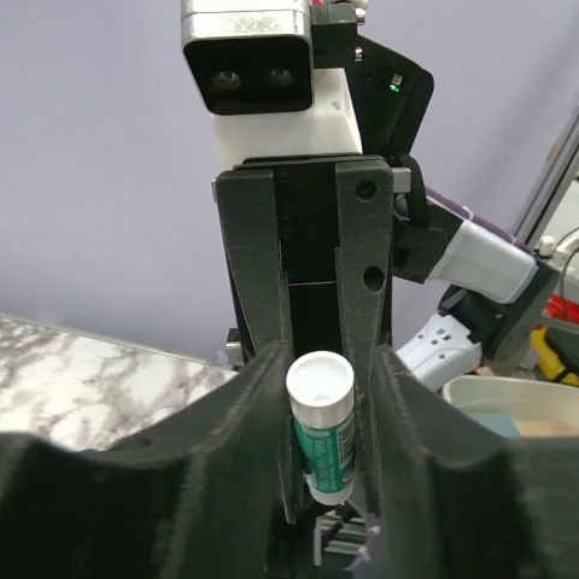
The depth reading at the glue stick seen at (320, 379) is 14 centimetres.
